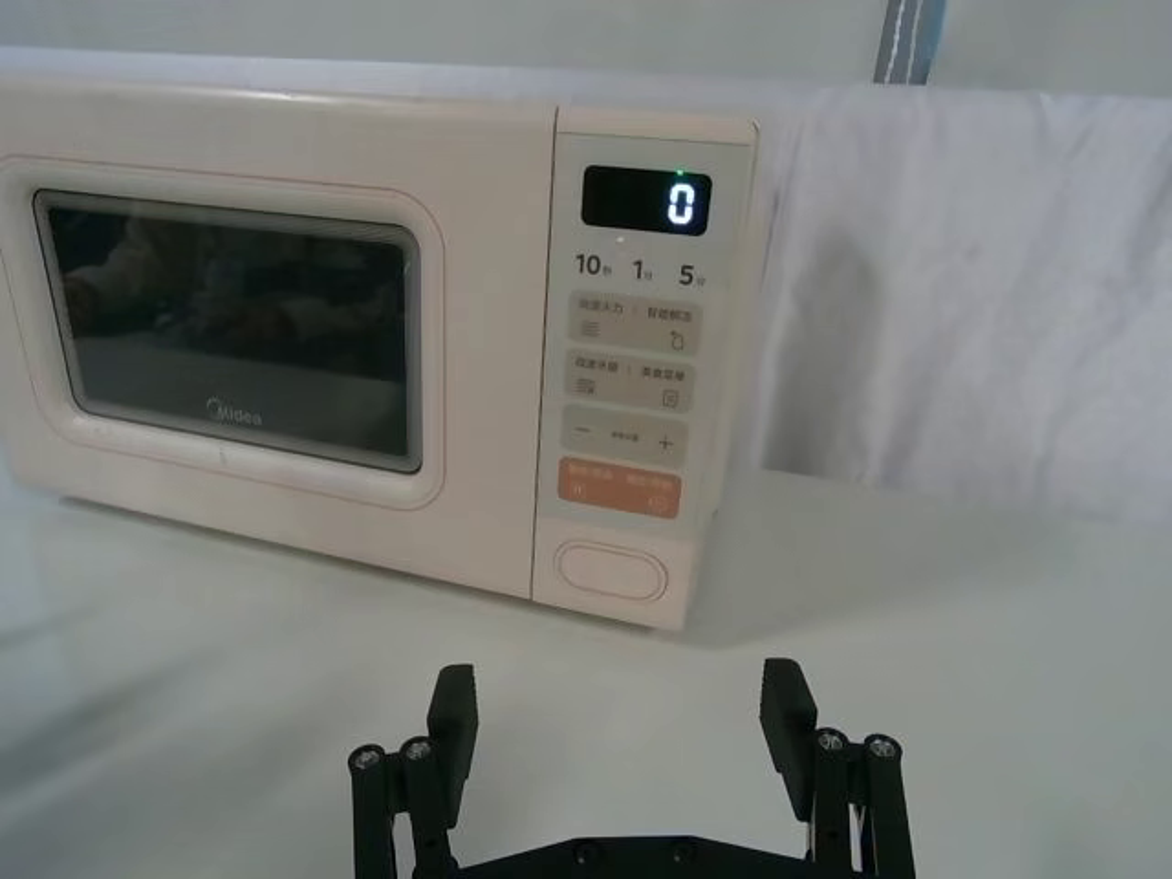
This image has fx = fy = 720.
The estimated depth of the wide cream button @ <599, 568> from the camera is 0.359 m.
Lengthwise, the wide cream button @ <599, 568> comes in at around 0.056 m.
